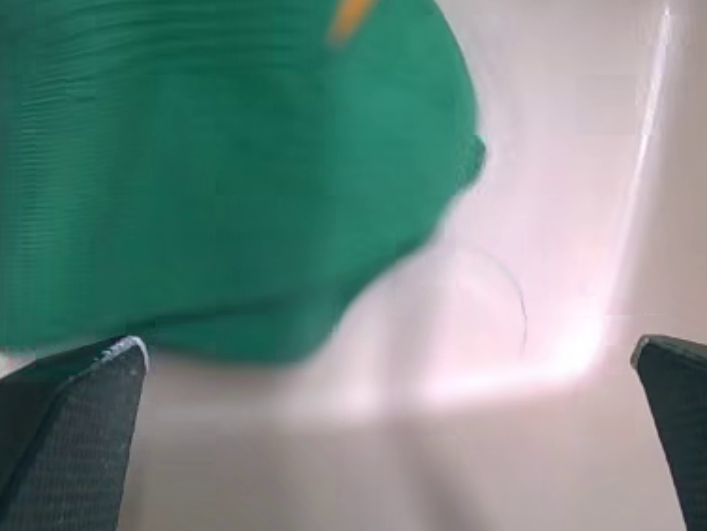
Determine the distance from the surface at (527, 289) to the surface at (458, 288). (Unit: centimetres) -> 2.7 cm
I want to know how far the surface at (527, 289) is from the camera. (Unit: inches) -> 9.2 in
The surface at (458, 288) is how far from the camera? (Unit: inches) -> 8.7 in
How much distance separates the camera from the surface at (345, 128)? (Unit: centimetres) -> 17.3 cm
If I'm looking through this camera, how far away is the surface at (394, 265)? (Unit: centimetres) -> 19.7 cm
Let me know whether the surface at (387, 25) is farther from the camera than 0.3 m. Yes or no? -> no
